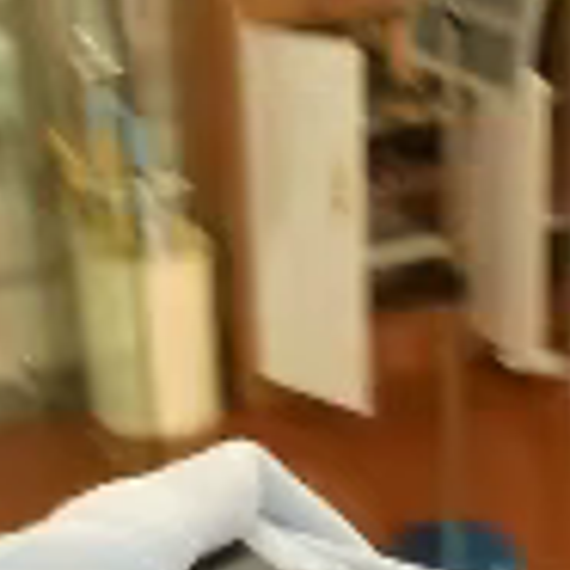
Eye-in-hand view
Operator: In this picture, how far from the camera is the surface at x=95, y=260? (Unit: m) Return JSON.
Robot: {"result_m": 2.58}
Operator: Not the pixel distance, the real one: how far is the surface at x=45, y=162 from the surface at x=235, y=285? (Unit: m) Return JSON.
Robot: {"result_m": 0.41}
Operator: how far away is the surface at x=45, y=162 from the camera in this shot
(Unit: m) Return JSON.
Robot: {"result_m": 2.67}
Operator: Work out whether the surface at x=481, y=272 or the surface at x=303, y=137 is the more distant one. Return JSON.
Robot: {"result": "surface at x=481, y=272"}
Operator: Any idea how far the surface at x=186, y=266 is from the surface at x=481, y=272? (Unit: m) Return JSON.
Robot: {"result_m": 0.63}
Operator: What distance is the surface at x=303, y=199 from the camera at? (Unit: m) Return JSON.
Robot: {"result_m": 2.50}
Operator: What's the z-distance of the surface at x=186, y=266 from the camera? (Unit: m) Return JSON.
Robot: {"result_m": 2.56}
